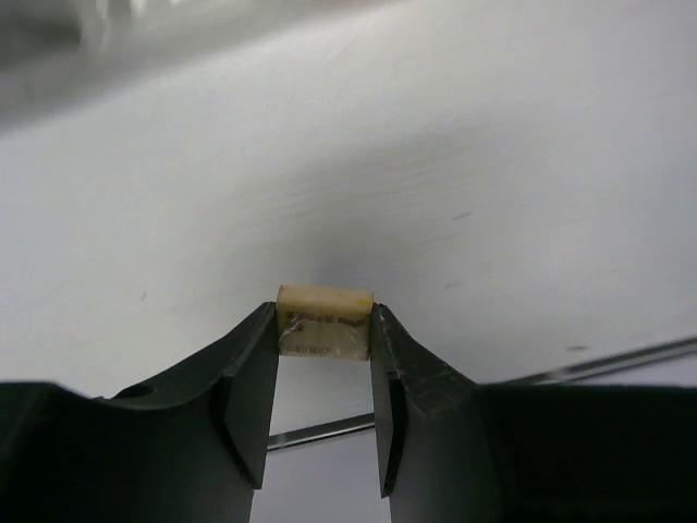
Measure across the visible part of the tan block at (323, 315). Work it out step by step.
Real size ≈ 2.2 cm
Edges: (321, 356), (326, 287)
Apparent size = √((326 - 321)² + (356 - 287)²) = 69 px
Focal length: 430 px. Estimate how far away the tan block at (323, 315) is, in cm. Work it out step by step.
Depth = focal length × real size / apparent size = 430 × 2.2 / 69 = 13.7 cm
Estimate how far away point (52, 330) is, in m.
0.21
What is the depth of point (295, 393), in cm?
22.7
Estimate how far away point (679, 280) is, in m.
0.20
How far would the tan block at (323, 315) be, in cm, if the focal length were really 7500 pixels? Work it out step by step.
Depth = focal length × real size / apparent size = 7500 × 2.2 / 69 = 239.1 cm
